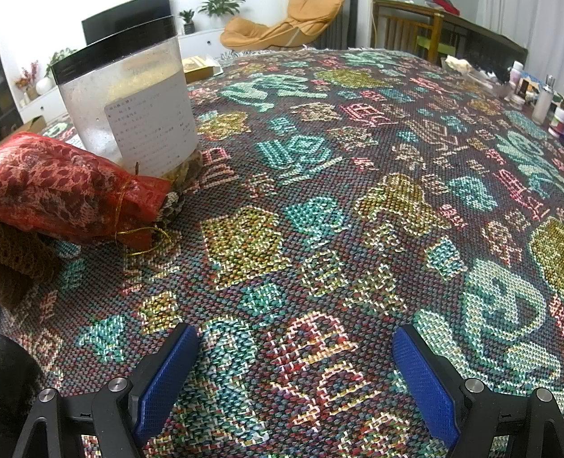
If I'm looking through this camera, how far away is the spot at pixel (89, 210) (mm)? The camera is 123 millimeters from the spot at pixel (89, 210).
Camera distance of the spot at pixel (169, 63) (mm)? Somewhere near 145 millimeters.
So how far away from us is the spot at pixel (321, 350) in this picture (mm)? Estimated at 116 millimeters.
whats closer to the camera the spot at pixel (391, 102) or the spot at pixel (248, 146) The spot at pixel (248, 146) sits closer.
